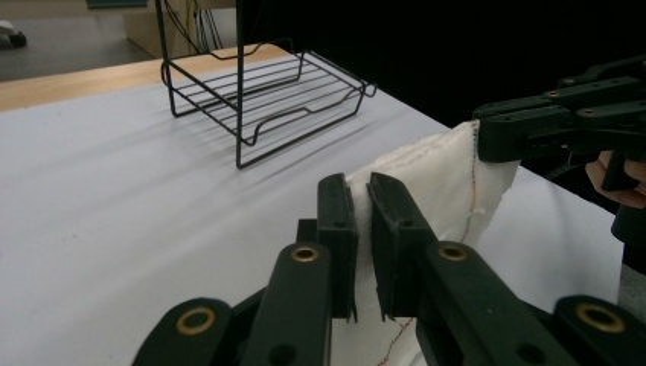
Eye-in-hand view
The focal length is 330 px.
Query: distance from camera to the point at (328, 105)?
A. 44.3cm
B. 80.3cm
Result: A. 44.3cm
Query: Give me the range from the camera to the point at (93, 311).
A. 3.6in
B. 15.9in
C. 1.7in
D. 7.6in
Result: D. 7.6in
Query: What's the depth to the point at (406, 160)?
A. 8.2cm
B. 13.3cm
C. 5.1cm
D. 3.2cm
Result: B. 13.3cm
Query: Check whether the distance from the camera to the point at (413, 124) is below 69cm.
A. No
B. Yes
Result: B. Yes
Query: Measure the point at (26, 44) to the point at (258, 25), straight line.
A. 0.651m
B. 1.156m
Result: B. 1.156m
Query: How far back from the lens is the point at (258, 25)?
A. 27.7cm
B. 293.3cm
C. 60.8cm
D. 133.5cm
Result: D. 133.5cm
